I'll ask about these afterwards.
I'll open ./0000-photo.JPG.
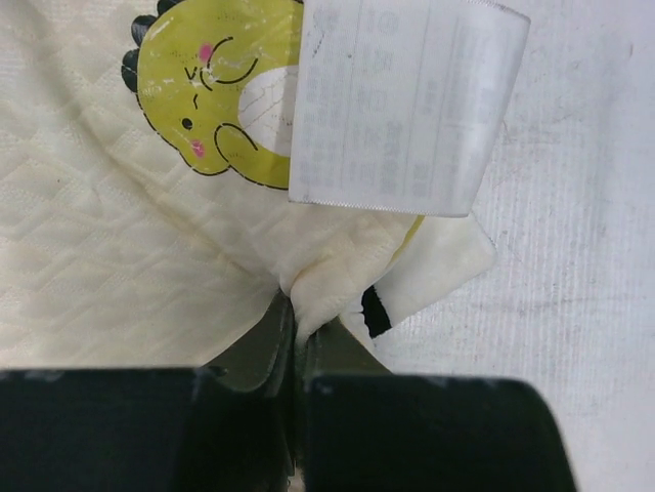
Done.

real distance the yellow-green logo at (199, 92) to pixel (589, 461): 30 cm
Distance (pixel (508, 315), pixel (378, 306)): 8 cm
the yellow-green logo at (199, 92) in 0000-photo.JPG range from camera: 12 cm
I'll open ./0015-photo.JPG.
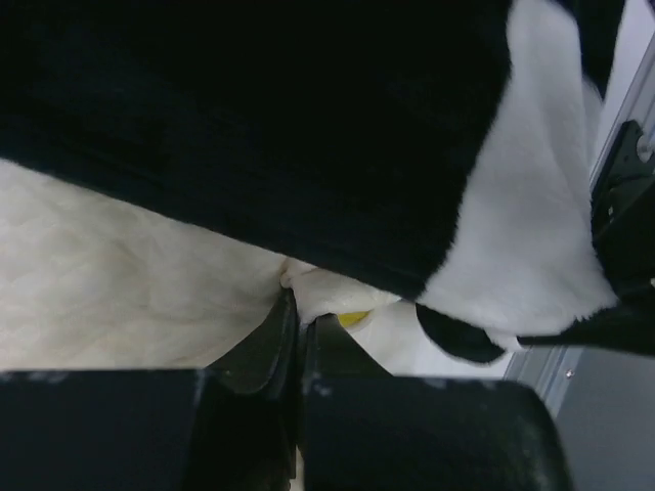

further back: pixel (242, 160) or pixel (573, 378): pixel (573, 378)
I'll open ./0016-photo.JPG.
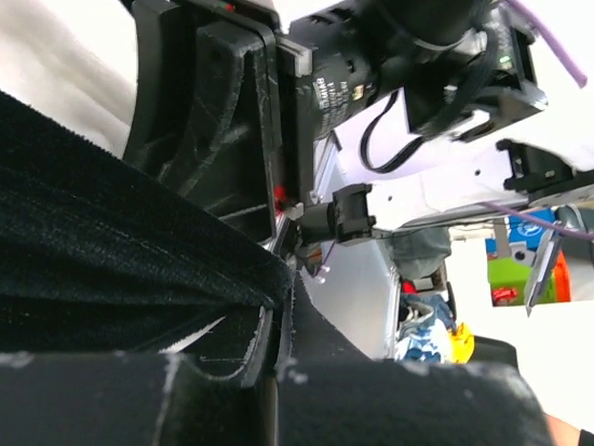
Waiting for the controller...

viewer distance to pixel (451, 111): 23 cm
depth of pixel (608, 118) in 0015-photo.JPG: 42 cm
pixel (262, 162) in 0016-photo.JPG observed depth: 19 cm
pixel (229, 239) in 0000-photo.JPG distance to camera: 15 cm
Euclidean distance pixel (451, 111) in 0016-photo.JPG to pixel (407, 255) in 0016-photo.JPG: 108 cm
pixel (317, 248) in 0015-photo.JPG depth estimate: 14 cm
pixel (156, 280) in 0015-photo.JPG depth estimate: 14 cm
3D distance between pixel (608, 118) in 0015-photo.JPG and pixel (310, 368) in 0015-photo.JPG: 48 cm
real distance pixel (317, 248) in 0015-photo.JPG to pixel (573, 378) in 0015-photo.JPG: 38 cm
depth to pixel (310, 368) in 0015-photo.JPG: 8 cm
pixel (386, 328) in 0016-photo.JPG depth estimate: 106 cm
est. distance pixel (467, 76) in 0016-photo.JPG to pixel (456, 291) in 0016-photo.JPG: 292 cm
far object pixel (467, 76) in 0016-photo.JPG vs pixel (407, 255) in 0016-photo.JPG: pixel (407, 255) in 0016-photo.JPG
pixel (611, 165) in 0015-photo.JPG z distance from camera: 41 cm
